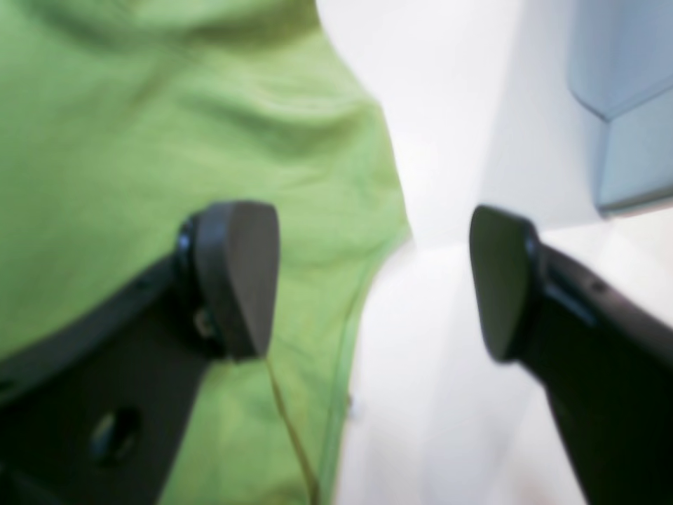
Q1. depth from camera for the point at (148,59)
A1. The camera is 226mm from the point at (148,59).

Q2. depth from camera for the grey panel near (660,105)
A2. The camera is 301mm from the grey panel near (660,105).

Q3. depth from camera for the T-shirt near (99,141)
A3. The camera is 213mm from the T-shirt near (99,141).

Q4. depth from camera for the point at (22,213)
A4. The camera is 199mm from the point at (22,213).

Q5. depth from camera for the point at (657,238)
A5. The camera is 351mm from the point at (657,238).

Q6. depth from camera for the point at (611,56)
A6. The camera is 361mm from the point at (611,56).

